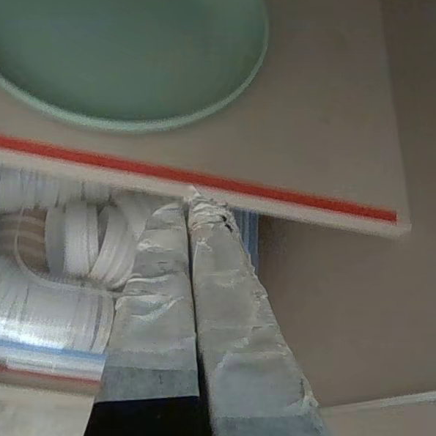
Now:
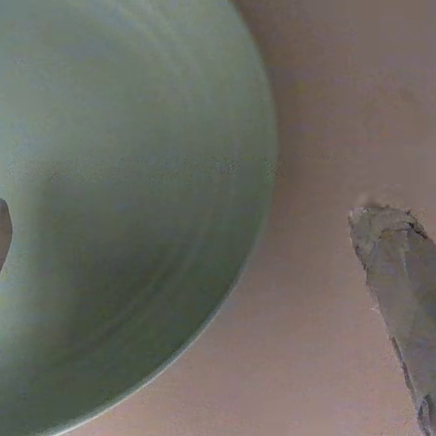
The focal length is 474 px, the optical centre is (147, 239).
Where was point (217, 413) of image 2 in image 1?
[230, 160]
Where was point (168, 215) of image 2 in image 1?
[209, 73]
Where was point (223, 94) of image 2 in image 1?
[241, 19]
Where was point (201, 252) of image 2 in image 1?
[226, 87]
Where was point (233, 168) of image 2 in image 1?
[244, 51]
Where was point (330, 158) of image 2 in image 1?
[295, 62]
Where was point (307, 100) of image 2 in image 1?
[284, 34]
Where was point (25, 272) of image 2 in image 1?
[136, 88]
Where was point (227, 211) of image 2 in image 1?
[240, 69]
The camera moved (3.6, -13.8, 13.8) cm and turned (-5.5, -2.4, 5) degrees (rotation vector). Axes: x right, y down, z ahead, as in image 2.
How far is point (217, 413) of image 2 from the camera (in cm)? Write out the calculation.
Match in image 1: (230, 160)
Lens distortion: small
Without the rotation = (230, 160) rotated by (5.5, 2.4, -5) degrees = (243, 103)
Parallax in y = 103 − 413 = -310 px
Pixels from centre = 103 − 239 = -136 px
Depth = (focal length × move down − pixels from centre × move ahead) ÷ parallax = (474 × (-13.8) − (-136) × 13.8) ÷ (-310) = (-6541.2 − (-1876.8)) ÷ (-310) = -4664.4 ÷ (-310) = 15.0 cm
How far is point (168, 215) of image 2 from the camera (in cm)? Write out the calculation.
Match in image 1: (209, 73)
Lens distortion: small
Without the rotation = (209, 73) rotated by (5.5, 2.4, -5) degrees = (215, 13)
Parallax in y = 13 − 215 = -202 px
Pixels from centre = 13 − 239 = -226 px
Depth = (focal length × move down − pixels from centre × move ahead) ÷ parallax = (474 × (-13.8) − (-226) × 13.8) ÷ (-202) = (-6541.2 − (-3118.8)) ÷ (-202) = -3422.4 ÷ (-202) = 16.9 cm
